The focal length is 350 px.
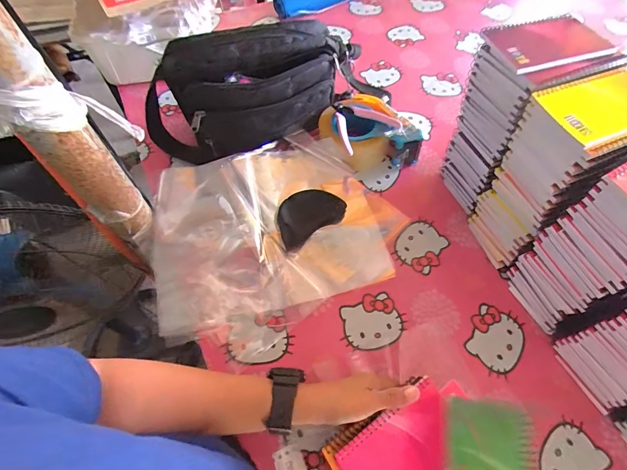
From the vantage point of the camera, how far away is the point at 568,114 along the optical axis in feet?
1.13

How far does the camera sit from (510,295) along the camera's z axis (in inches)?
19.04

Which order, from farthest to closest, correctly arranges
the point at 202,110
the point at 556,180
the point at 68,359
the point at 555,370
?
the point at 202,110
the point at 555,370
the point at 556,180
the point at 68,359

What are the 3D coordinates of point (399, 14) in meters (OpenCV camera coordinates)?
(0.204, -0.520, 0.838)

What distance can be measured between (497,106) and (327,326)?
357 millimetres

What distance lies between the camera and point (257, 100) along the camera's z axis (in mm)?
530

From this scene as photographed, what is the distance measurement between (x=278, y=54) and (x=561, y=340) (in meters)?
0.54

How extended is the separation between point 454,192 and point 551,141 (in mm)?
215

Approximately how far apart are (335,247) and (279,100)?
235mm

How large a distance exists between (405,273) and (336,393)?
0.689ft

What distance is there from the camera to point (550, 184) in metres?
0.38

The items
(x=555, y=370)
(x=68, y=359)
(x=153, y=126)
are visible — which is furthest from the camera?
(x=153, y=126)

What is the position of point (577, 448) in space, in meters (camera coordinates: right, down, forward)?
(0.309, 0.249, 0.385)

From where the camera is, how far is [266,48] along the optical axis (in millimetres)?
508

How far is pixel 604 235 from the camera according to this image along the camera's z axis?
1.098 ft

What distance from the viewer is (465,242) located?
531mm

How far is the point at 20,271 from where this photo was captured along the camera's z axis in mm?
667

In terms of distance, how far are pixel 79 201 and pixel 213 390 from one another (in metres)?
0.29

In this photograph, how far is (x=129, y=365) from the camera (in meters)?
0.35

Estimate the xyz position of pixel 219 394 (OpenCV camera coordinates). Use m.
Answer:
(-0.092, 0.158, 0.352)

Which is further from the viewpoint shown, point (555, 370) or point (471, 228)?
point (471, 228)

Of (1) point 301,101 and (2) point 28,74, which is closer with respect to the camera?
(2) point 28,74

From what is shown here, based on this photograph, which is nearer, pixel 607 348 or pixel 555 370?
pixel 607 348
